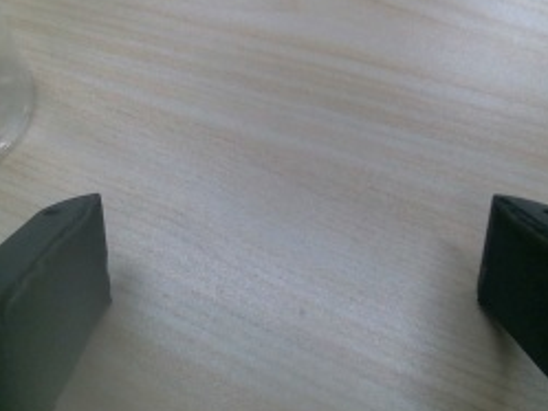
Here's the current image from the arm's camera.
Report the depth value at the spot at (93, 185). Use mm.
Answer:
130
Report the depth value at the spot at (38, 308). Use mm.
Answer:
69
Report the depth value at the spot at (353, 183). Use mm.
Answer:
131
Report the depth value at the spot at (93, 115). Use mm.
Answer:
139
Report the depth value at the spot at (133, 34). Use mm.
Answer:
153
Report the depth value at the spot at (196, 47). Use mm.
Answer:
151
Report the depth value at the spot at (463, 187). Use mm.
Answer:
131
